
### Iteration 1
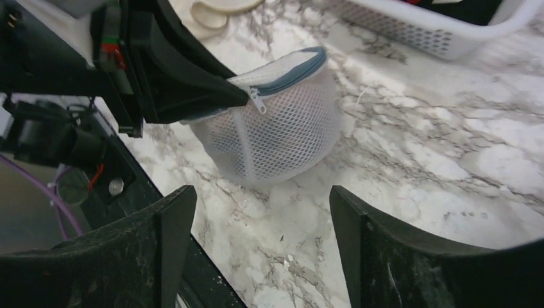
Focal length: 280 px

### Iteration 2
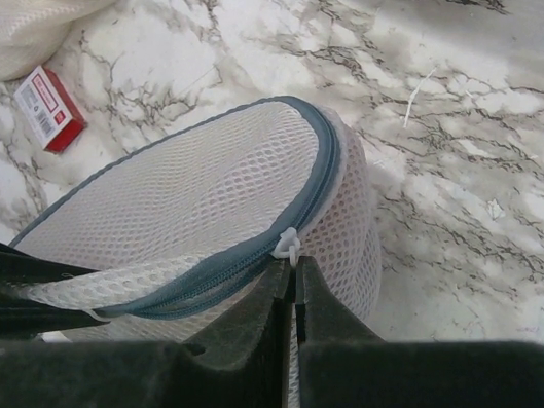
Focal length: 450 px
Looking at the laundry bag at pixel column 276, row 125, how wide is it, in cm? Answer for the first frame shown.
approx. 14.8 cm
